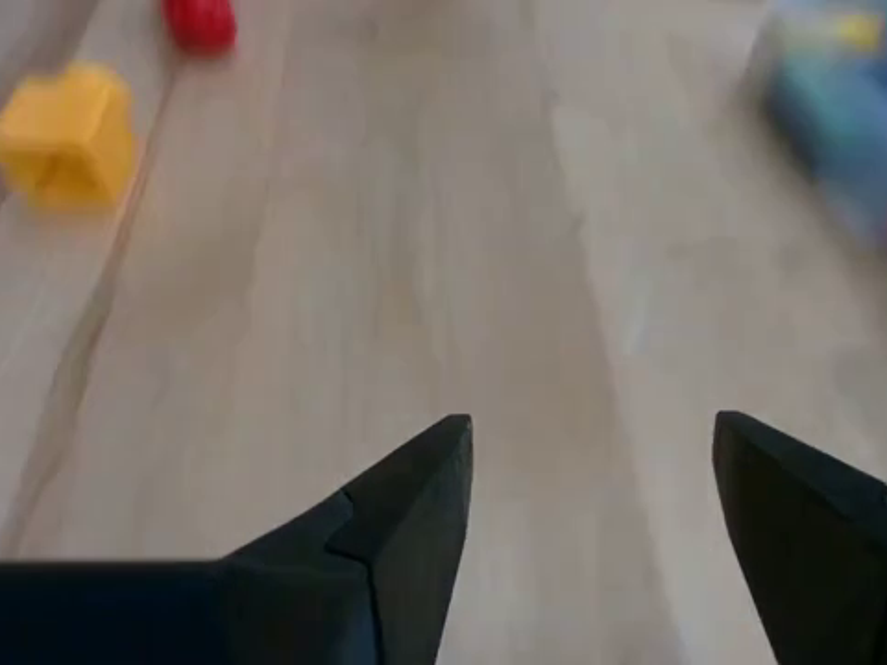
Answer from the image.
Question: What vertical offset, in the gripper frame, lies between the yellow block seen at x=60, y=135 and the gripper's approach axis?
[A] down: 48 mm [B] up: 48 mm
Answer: B

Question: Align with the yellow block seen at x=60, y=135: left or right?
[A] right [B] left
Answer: B

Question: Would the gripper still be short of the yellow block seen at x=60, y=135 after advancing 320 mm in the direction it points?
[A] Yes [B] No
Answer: B

